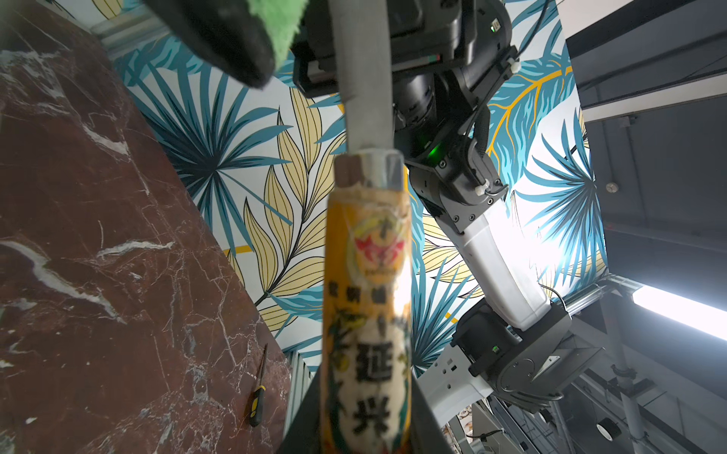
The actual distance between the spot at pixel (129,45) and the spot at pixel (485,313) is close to 31 inches.
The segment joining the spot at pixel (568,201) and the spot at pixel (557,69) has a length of 13 inches.
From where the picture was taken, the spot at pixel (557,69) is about 25 inches away.
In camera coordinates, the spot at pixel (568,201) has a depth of 28 inches.
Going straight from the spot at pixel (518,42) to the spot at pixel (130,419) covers 36 inches.
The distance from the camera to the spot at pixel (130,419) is 9 inches.
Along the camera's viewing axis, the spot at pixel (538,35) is 24 inches out.
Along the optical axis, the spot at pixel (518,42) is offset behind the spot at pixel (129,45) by 5 inches.
